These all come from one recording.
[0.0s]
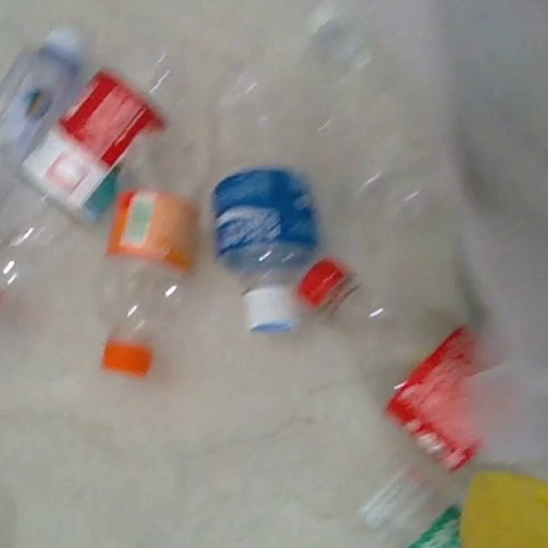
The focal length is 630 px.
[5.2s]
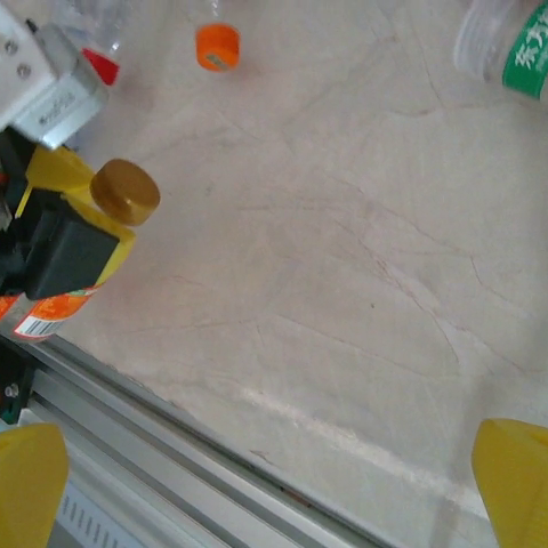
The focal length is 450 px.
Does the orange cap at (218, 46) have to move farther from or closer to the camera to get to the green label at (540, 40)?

closer

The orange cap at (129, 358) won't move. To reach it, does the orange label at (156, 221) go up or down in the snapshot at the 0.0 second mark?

down

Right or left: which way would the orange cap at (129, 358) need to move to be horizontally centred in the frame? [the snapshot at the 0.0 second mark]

right

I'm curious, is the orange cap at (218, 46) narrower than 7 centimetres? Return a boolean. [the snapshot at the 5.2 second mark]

true

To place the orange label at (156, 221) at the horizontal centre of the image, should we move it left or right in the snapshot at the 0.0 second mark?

right

